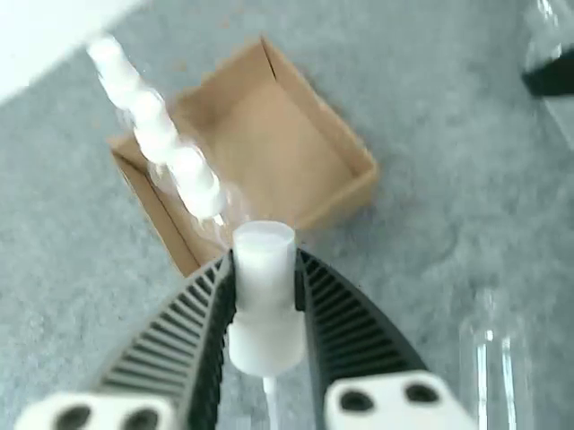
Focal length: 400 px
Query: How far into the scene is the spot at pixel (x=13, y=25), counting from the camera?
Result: About 393 mm
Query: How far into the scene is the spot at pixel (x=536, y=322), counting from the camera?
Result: About 267 mm
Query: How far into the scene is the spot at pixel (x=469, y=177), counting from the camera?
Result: About 300 mm
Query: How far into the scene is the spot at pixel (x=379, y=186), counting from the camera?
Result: About 313 mm
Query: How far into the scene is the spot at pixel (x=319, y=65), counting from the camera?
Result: About 350 mm
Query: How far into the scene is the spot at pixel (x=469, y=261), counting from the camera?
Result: About 286 mm
